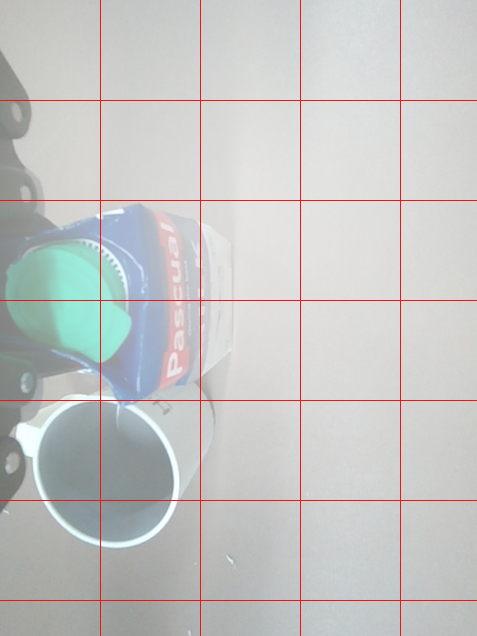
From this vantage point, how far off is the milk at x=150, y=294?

0.129 meters

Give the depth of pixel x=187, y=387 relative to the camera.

0.296 meters

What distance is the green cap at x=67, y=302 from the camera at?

0.119 meters

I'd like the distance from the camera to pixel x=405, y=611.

0.300 meters

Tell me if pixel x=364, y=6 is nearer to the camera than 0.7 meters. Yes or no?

yes

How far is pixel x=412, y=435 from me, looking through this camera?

0.294 meters

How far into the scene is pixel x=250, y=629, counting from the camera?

0.319 meters

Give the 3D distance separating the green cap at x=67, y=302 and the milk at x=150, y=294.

0.023 meters

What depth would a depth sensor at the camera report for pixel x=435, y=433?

0.291 meters

